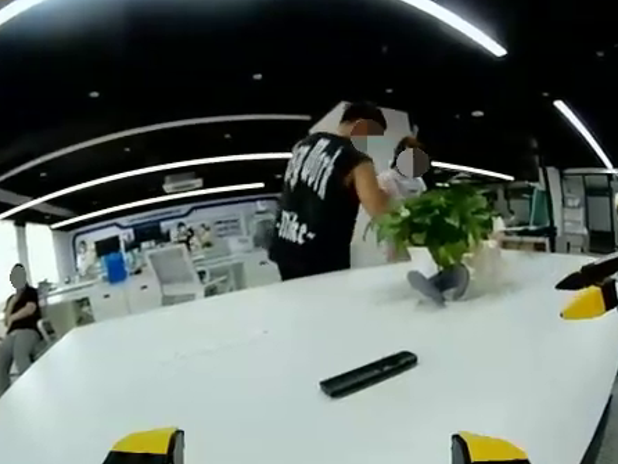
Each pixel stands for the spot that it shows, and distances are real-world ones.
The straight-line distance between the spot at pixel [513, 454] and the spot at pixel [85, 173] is 5.11 m.
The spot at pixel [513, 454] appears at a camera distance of 0.06 m.
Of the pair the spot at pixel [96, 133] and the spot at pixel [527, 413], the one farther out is the spot at pixel [96, 133].
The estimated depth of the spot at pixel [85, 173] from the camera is 3.55 m.
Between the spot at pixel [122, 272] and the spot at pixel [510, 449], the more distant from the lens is the spot at pixel [122, 272].
